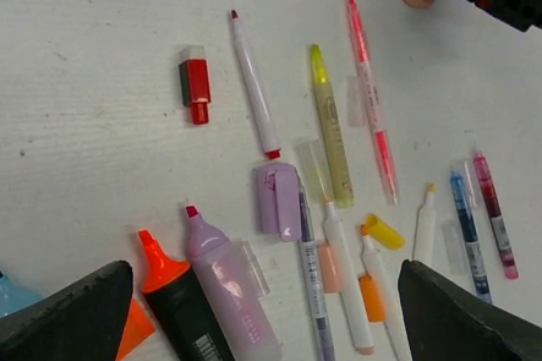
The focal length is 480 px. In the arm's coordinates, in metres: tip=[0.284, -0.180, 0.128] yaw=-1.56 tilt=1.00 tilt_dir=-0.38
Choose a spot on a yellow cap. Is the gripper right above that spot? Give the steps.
Yellow cap: at (383, 233)
Spot straight below the gripper: (161, 243)
Gap right in the picture ≈ 0.150 m
Gap up in the picture ≈ 0.002 m
Picture right, in the arm's axes = (cos(yaw), sin(yaw)) = (cos(-1.56), sin(-1.56)) = (0.011, -1.000)
Picture up, in the arm's axes = (-sin(yaw), cos(yaw)) = (1.000, 0.011)
Move = gap right × picture right + gap up × picture up = 0.150 × (0.011, -1.000) + 0.002 × (1.000, 0.011) = (0.004, -0.150) m
Target = tip + move = (0.284, -0.180) + (0.004, -0.150) = (0.288, -0.330) m
Length of the move = √(0.004² + (-0.150)²) = 0.150 m
Lined up (within 0.02 m)? 0.150 ≥ 0.02, so no
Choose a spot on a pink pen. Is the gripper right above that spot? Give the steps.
Pink pen: at (356, 27)
Spot straight below the gripper: (161, 243)
Gap right in the picture ≈ 0.128 m
Gap up in the picture ≈ 0.141 m
Picture right, in the arm's axes = (cos(yaw), sin(yaw)) = (cos(-1.56), sin(-1.56)) = (0.011, -1.000)
Picture up, in the arm's axes = (-sin(yaw), cos(yaw)) = (1.000, 0.011)
Move = gap right × picture right + gap up × picture up = 0.128 × (0.011, -1.000) + 0.141 × (1.000, 0.011) = (0.142, -0.126) m
Target = tip + move = (0.284, -0.180) + (0.142, -0.126) = (0.426, -0.306) m
Length of the move = √(0.142² + (-0.126)²) = 0.190 m
Lined up (within 0.02 m)? 0.190 ≥ 0.02, so no
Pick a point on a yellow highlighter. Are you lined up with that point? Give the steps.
Yellow highlighter: at (323, 92)
Spot straight below the gripper: (161, 243)
Gap right in the picture ≈ 0.099 m
Gap up in the picture ≈ 0.093 m
Picture right, in the arm's axes = (cos(yaw), sin(yaw)) = (cos(-1.56), sin(-1.56)) = (0.011, -1.000)
Picture up, in the arm's axes = (-sin(yaw), cos(yaw)) = (1.000, 0.011)
Move = gap right × picture right + gap up × picture up = 0.099 × (0.011, -1.000) + 0.093 × (1.000, 0.011) = (0.094, -0.098) m
Target = tip + move = (0.284, -0.180) + (0.094, -0.098) = (0.378, -0.278) m
Length of the move = √(0.094² + (-0.098)²) = 0.136 m
Lined up (within 0.02 m)? 0.136 ≥ 0.02, so no
